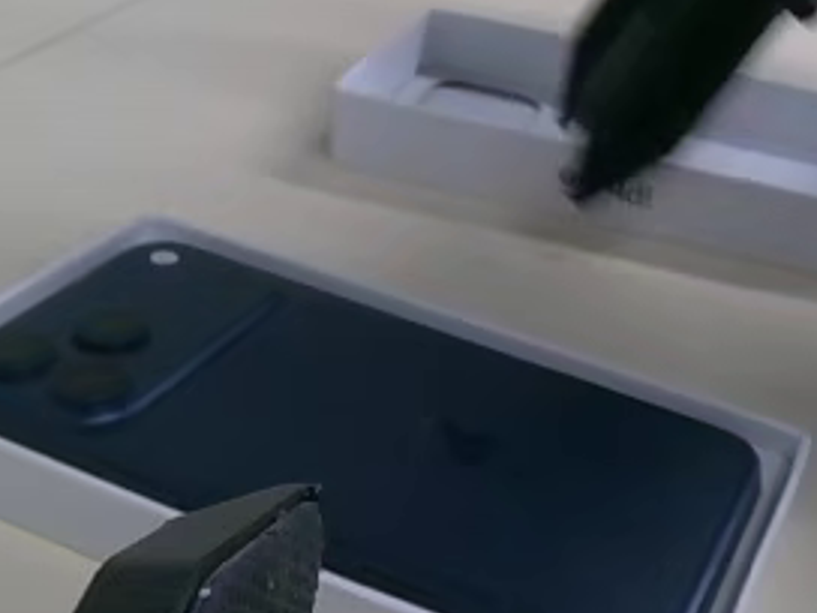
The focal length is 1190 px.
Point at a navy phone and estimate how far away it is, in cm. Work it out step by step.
Pixel: (509, 494)
Opposite edges: (20, 316), (722, 574)
Size in pixels = sqrt((722 - 20)^2 + (574 - 316)^2) = 748 px
Physical size ≈ 15.2 cm
Distance from the camera = focal length * physical size / size in pixels = 1190 * 15.2 / 748 = 24.2 cm
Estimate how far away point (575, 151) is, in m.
0.35
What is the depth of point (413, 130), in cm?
35.9
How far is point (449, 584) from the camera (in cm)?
20.1
